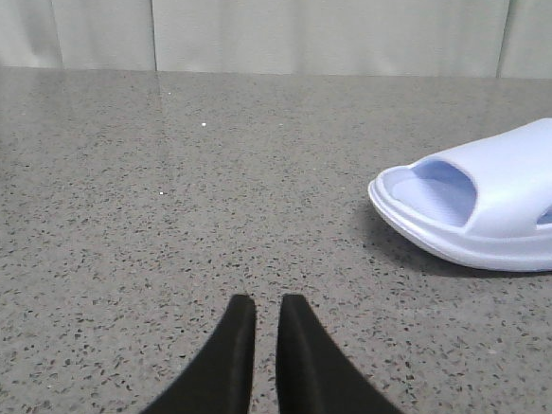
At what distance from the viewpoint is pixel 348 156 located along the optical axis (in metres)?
0.38

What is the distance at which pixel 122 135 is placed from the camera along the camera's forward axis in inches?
16.13

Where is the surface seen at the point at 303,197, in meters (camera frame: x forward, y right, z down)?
(0.318, 0.019, -0.006)

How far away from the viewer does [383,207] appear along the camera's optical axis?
249 millimetres

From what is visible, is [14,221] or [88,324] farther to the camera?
[14,221]

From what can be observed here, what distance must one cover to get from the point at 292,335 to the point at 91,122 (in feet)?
1.31

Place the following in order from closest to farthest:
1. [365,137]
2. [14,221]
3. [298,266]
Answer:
[298,266], [14,221], [365,137]

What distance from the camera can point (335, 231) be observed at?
0.924 ft

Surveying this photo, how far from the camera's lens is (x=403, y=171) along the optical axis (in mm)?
299

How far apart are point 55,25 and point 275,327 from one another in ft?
1.72

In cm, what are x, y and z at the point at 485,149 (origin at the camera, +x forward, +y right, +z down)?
(27.7, 12.3, -3.4)

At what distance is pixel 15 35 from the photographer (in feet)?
1.88

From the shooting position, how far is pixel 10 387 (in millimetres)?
181

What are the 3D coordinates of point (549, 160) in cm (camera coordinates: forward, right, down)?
(25.2, 14.5, -2.5)

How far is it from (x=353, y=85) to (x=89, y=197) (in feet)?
1.19

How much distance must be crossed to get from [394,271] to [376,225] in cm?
4.5

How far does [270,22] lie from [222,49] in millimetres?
69

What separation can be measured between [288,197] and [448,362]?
0.15m

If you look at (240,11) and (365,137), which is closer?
(365,137)

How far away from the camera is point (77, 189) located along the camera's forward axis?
12.60 inches

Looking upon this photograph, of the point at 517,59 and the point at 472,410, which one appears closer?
the point at 472,410

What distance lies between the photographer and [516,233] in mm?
237

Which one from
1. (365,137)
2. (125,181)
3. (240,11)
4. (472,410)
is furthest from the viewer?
(240,11)
